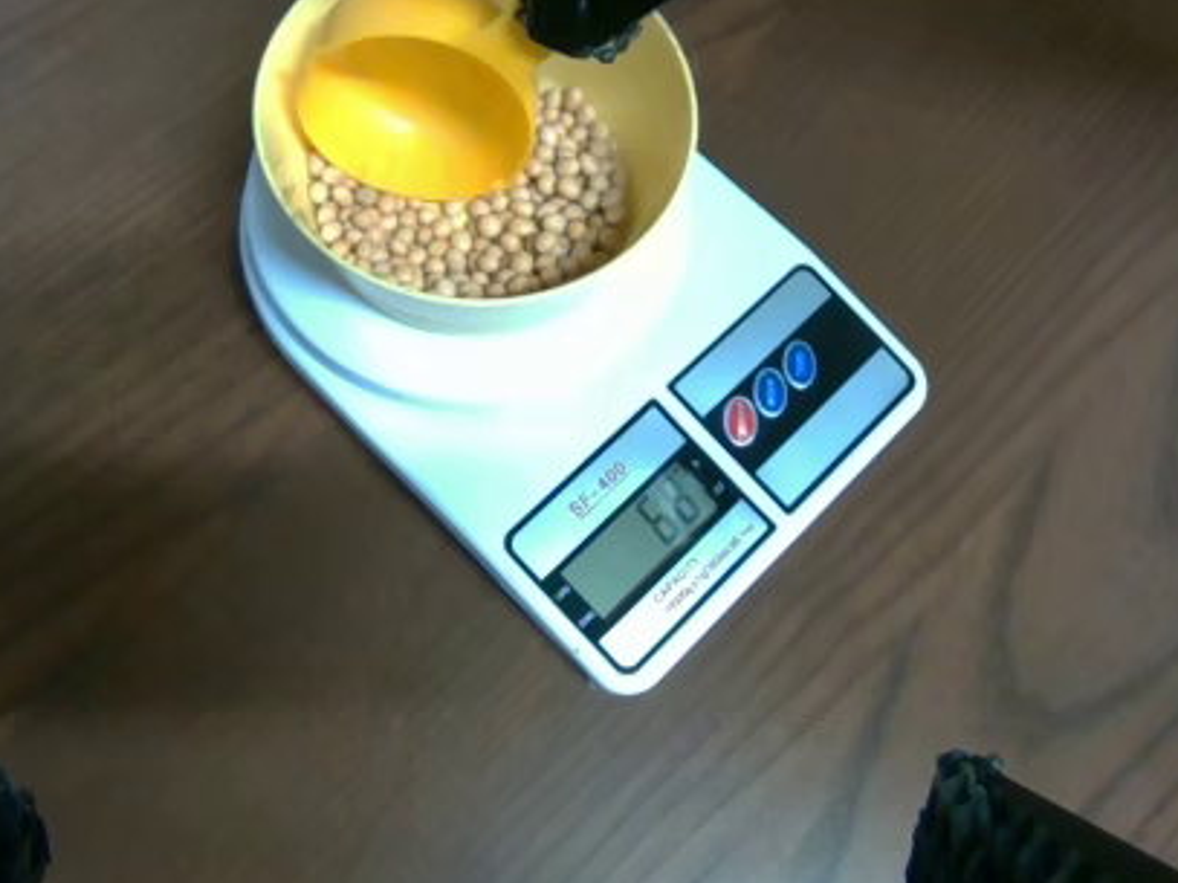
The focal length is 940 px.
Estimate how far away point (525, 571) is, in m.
0.277
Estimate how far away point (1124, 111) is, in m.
0.364
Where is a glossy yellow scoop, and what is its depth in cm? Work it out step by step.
Pixel: (415, 85)
Edge pixels: (319, 46), (534, 132)
Size in pixels = √((534 - 319)² + (132 - 46)²) = 232 px
Physical size ≈ 5.9 cm
Depth = focal length × physical size / size in pixels = 940 × 5.9 / 232 = 23.9 cm
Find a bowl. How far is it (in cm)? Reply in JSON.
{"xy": [641, 91], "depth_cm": 27.4}
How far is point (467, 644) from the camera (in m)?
0.289
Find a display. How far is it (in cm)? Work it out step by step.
Pixel: (661, 522)
Edge pixels: (583, 596), (700, 484)
Size in pixels = √((700 - 583)² + (596 - 484)²) = 162 px
Physical size ≈ 5.1 cm
Depth = focal length × physical size / size in pixels = 940 × 5.1 / 162 = 29.6 cm
